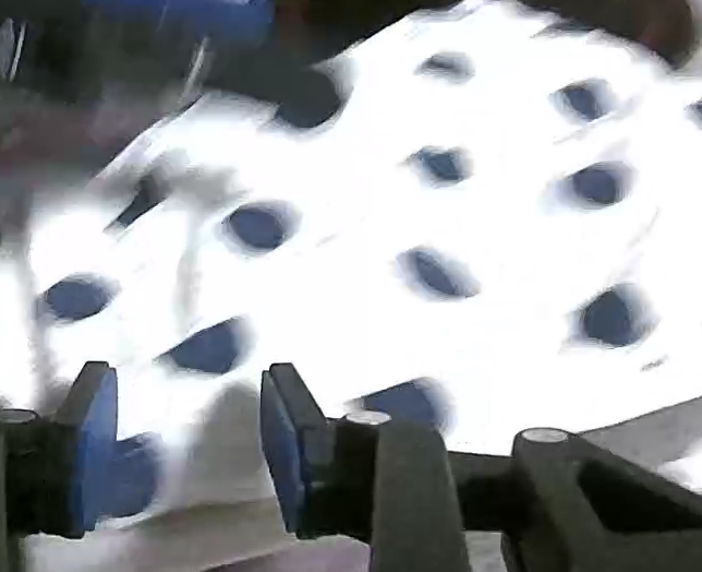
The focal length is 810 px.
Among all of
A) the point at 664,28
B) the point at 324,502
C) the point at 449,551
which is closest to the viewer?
the point at 449,551

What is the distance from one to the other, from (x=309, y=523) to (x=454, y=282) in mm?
125

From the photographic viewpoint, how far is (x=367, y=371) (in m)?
0.197

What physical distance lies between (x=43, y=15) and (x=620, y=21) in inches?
12.11

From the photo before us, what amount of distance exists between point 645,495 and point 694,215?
15.7 cm

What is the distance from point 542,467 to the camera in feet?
0.293

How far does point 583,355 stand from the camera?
0.207 m

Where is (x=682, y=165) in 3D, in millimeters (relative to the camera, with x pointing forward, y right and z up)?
(232, 103, 33)

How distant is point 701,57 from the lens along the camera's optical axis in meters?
0.340

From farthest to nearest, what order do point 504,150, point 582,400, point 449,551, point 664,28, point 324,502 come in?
point 664,28, point 504,150, point 582,400, point 324,502, point 449,551

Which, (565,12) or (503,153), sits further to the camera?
(565,12)

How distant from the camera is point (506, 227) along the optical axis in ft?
0.760

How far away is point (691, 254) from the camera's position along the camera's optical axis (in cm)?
21.5

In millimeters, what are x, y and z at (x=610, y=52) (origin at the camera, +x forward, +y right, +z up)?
(288, 101, 84)

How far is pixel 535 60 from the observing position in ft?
0.948

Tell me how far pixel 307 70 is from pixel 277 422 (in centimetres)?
10.6

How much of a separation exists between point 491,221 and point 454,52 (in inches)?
3.64

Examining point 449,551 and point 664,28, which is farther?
point 664,28

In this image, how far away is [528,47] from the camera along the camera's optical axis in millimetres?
296

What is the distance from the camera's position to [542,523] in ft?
0.264

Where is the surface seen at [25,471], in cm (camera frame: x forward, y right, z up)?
(9.2, -3.9, -2.4)

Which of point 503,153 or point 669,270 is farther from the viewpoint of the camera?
point 503,153

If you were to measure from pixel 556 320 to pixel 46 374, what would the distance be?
13.2cm
